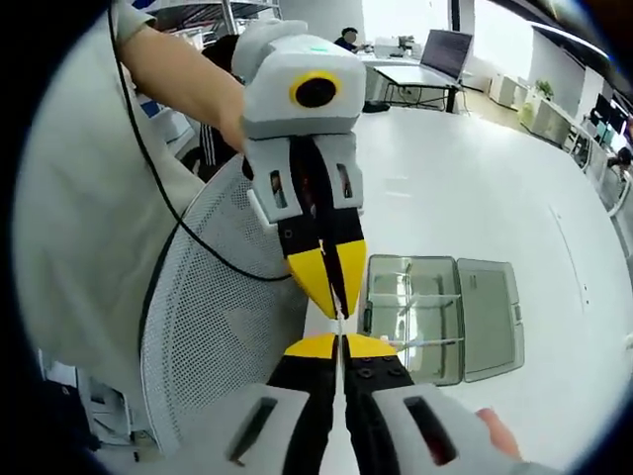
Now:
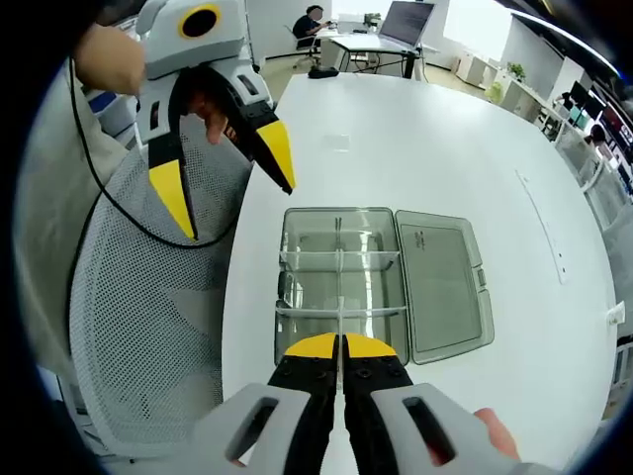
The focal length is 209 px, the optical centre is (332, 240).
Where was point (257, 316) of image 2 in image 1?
hidden
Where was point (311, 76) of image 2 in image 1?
[365, 111]
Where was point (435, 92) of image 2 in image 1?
[477, 128]
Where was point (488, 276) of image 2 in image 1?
[523, 312]
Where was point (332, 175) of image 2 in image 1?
[398, 220]
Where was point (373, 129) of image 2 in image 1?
[428, 172]
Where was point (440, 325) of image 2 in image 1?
[484, 352]
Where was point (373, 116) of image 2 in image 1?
[427, 158]
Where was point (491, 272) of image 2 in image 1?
[526, 307]
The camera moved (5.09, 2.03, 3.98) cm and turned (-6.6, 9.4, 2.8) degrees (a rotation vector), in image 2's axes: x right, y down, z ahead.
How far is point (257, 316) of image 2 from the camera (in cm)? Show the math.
Match in image 1: hidden, so can't triangulate
Depth ~ 21.1 cm
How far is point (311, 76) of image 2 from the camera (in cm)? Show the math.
Match in image 1: (365, 111)
Lens distortion: too large to triangulate
Depth ~ 51.1 cm
